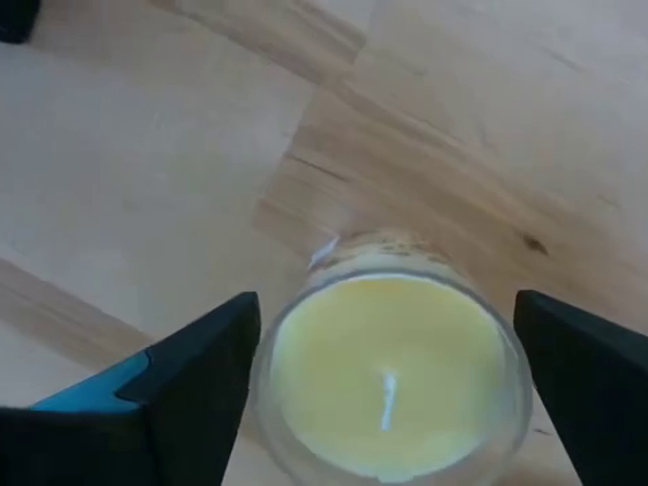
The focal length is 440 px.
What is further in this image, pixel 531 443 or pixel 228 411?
pixel 531 443

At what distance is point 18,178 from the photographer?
5.01 inches

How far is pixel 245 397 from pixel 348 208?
0.172 feet

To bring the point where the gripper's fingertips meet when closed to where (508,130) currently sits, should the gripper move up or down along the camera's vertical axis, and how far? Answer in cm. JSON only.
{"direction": "up", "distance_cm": 4.6}

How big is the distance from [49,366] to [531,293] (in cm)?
14.1

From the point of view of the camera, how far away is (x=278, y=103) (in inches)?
4.43

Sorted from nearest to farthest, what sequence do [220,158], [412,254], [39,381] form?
[412,254], [220,158], [39,381]

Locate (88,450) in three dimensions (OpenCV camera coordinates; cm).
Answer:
(-2.5, 2.3, 5.0)

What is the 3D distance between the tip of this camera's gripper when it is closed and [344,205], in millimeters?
31

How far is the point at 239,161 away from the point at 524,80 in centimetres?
7.4

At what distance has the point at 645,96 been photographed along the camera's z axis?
0.325 ft

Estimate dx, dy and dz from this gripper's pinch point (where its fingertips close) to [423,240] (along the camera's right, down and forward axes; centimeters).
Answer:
(0.7, -1.8, 0.4)

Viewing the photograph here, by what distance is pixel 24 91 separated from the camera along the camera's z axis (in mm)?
121

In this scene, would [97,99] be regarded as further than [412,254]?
Yes

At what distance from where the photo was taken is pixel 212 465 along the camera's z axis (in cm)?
8.2

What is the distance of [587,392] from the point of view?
7.6 centimetres

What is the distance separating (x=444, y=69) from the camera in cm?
10.5

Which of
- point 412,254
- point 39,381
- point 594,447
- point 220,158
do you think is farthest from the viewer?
point 39,381

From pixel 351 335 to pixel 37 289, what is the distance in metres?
0.10

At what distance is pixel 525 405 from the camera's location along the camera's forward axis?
0.09 meters

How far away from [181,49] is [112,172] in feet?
0.12

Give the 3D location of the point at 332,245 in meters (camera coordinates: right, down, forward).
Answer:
(0.003, 0.000, 0.118)

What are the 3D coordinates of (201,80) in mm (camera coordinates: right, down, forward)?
(-31, -42, 114)

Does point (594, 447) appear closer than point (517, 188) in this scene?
Yes

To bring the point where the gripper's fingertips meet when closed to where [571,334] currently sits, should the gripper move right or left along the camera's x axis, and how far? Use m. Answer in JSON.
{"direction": "right", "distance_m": 0.029}

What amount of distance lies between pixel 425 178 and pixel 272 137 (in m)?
0.04

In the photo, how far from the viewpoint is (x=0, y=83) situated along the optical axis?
122mm
